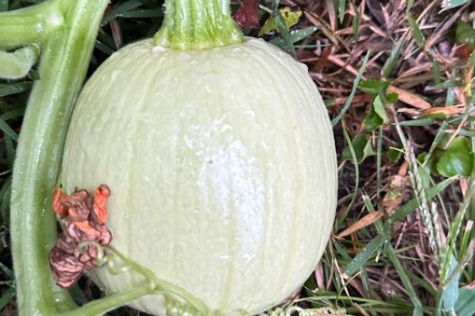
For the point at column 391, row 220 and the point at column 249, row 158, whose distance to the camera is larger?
point at column 391, row 220
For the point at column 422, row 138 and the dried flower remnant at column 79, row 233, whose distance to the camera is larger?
point at column 422, row 138
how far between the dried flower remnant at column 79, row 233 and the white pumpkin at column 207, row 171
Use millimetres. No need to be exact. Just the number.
53
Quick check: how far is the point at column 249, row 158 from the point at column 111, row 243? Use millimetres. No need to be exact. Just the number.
62
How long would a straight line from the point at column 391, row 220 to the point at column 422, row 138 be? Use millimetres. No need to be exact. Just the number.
42
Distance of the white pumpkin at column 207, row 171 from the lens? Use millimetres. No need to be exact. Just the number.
403
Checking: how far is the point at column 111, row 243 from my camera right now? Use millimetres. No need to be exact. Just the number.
414
